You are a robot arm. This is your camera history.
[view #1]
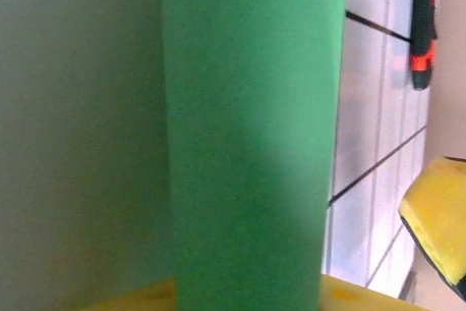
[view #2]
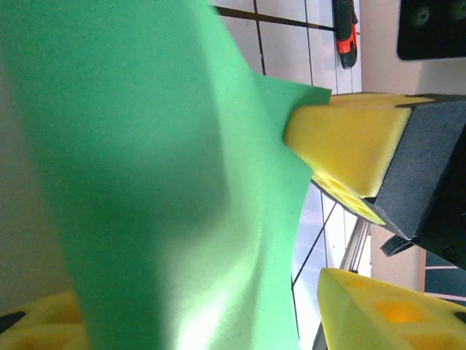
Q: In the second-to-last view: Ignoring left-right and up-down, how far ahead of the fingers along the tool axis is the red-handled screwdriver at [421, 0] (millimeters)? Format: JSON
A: {"answer_mm": 317}
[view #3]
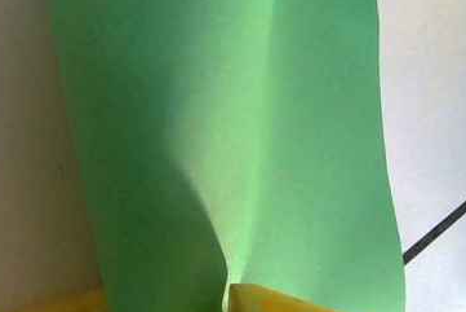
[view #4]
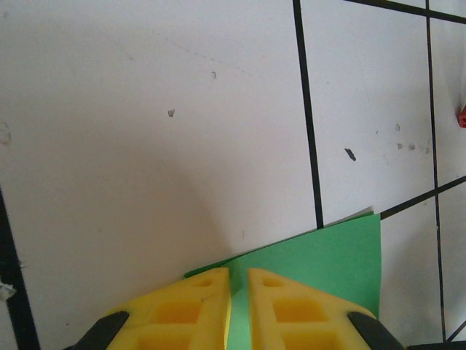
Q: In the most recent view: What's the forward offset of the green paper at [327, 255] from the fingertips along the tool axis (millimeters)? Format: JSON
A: {"answer_mm": 25}
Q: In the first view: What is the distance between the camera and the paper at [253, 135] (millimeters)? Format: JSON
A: {"answer_mm": 45}
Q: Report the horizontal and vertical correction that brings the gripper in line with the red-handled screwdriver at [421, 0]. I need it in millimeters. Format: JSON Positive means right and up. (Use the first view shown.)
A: {"right_mm": 156, "up_mm": 29}
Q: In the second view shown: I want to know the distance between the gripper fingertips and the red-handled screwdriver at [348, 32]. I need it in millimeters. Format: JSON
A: {"answer_mm": 337}
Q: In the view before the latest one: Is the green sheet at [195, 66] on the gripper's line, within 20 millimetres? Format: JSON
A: {"answer": false}
